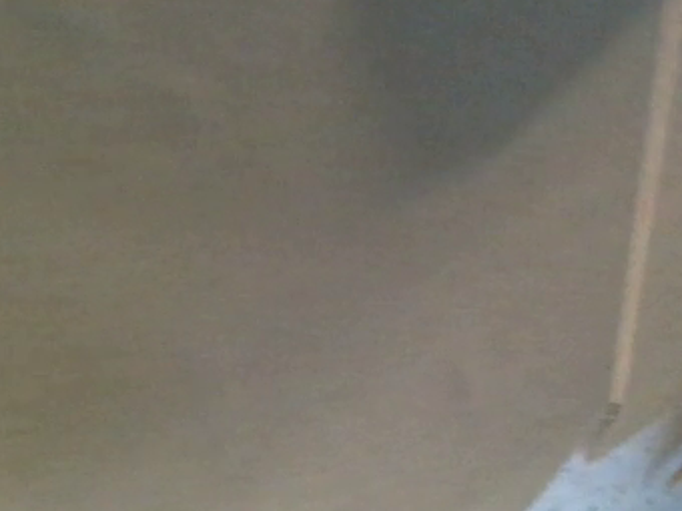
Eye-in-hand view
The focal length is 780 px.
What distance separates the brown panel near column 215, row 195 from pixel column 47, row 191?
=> 0.8 inches
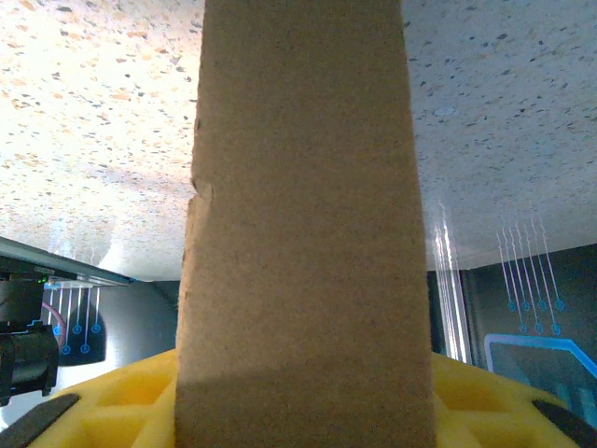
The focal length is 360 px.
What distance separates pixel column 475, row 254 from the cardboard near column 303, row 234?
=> 22.8 inches
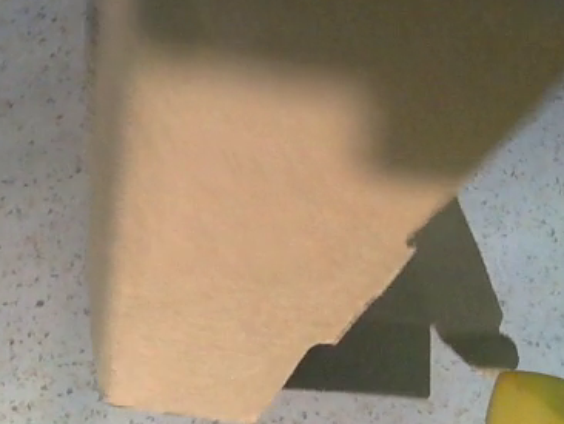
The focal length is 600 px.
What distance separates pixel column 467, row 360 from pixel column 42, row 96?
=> 11.4 inches
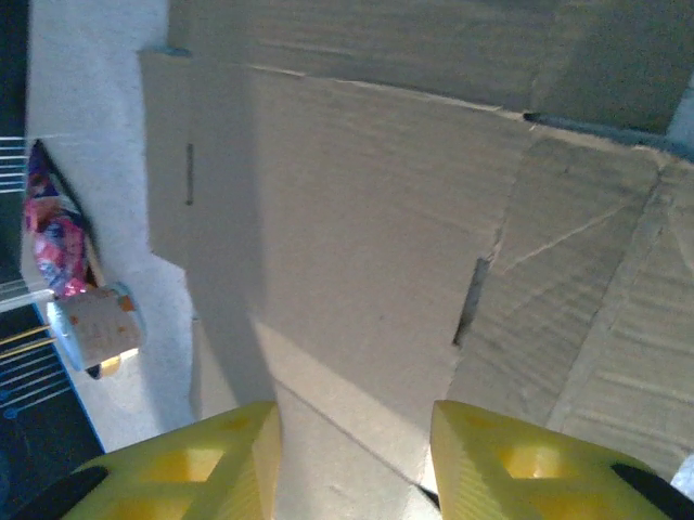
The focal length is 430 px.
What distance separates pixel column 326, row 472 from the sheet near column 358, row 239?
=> 6.8 inches
